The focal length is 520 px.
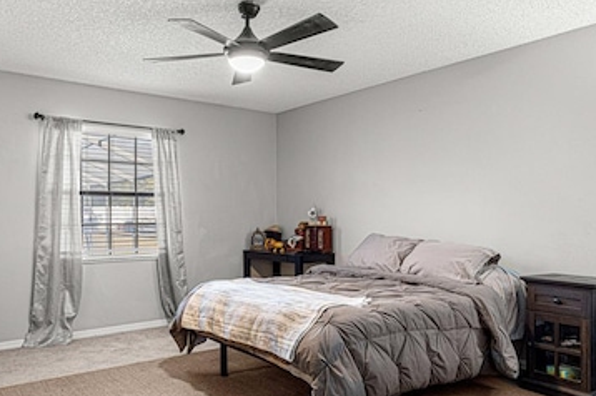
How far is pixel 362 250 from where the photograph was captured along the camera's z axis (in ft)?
16.4

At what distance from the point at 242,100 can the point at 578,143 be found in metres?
3.37

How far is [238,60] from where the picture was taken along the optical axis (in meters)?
3.19

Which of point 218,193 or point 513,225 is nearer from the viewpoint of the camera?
point 513,225

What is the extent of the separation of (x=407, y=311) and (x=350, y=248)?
2638mm

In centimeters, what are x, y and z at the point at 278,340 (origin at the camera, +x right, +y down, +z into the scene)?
(-11, 80, 289)

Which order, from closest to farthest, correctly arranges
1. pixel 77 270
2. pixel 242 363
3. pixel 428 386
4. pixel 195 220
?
1. pixel 428 386
2. pixel 242 363
3. pixel 77 270
4. pixel 195 220

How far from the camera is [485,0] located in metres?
3.51

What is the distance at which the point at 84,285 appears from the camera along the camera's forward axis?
16.3 ft

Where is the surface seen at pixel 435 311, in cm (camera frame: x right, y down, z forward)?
(83, 70, 327)

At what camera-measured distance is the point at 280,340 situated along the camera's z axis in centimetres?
288

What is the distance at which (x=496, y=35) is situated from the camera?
4.16 metres

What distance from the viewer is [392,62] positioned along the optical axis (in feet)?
15.6

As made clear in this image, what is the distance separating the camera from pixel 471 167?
471 centimetres

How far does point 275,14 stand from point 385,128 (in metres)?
2.23

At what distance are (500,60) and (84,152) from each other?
391 cm

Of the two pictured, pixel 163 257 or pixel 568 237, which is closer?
pixel 568 237

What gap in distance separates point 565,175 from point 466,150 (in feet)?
2.75

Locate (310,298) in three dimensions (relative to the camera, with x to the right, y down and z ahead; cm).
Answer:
(7, 65, 332)

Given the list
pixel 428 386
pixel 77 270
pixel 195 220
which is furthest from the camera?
pixel 195 220

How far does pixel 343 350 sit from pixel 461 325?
3.47 feet

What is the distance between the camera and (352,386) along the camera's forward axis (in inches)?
104

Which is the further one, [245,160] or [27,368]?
[245,160]
